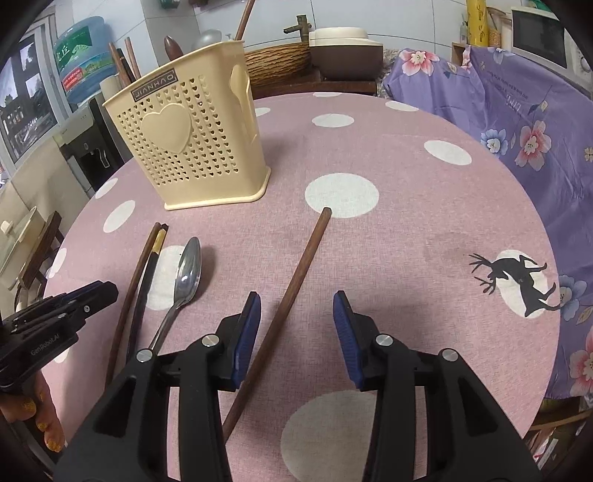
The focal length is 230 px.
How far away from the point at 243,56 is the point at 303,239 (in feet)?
0.581

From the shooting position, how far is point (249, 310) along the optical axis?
0.319 ft

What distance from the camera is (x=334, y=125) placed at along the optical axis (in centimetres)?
32.7

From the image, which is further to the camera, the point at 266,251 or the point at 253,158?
the point at 253,158

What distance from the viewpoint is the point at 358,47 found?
1.502 feet

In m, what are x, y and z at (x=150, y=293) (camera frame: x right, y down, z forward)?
(-0.131, 0.048, 0.170)

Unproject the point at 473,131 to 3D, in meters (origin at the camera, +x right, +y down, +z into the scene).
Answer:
(0.571, -0.349, 0.509)

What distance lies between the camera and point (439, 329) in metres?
0.117

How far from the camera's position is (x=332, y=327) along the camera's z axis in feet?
0.439

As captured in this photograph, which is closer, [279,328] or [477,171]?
[279,328]

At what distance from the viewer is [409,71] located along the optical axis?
0.492 meters

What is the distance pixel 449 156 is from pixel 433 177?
7.0cm

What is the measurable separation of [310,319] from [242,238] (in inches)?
3.69

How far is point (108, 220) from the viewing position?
0.272 metres

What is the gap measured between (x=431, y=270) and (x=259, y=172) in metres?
0.181

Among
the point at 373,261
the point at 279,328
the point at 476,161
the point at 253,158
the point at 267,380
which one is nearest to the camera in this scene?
the point at 267,380

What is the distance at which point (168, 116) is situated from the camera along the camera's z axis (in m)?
0.151

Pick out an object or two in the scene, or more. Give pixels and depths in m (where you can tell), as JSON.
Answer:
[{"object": "holder", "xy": [192, 148], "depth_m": 0.181}, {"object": "purple floral cloth", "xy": [519, 129]}, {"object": "spoon", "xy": [189, 271], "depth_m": 0.156}]
